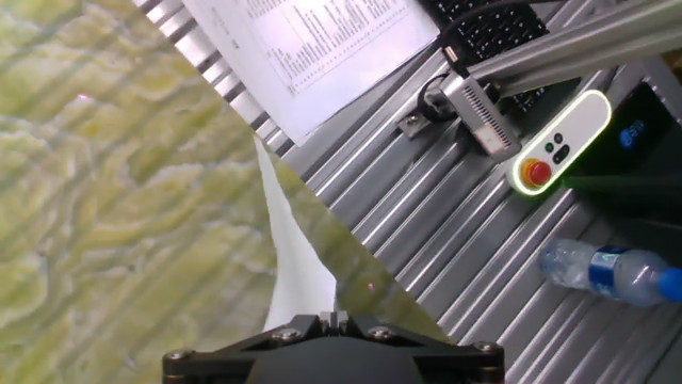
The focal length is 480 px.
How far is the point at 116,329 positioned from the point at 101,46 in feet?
0.915

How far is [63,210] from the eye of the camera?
18.37 inches

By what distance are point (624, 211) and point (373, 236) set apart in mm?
355

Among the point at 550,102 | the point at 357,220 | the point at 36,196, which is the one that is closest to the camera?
the point at 36,196

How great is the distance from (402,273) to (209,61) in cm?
31.9

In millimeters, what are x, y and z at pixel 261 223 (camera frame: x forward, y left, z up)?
(519, 89, -39)

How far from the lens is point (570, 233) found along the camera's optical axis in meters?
0.632

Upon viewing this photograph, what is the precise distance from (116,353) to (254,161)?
0.235m

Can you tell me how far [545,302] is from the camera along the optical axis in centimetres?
62.0

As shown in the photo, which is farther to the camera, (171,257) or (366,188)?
(366,188)

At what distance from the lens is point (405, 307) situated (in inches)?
22.27

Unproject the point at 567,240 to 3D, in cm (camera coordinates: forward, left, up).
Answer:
(59.7, -27.6, -6.5)

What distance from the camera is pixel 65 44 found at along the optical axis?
466 millimetres

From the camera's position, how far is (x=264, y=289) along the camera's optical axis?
20.47 inches

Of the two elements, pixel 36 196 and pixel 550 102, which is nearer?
pixel 36 196

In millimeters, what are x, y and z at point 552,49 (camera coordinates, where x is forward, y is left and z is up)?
(344, -148, 98)

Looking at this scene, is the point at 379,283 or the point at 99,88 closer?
the point at 99,88

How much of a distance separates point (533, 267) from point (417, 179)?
19.5 cm

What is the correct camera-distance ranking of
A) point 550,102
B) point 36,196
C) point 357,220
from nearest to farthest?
1. point 36,196
2. point 357,220
3. point 550,102

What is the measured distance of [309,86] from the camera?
534mm

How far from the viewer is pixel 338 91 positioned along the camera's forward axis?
21.41 inches

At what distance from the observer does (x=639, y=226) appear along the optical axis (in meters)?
0.663

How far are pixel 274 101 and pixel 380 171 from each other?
0.475 ft
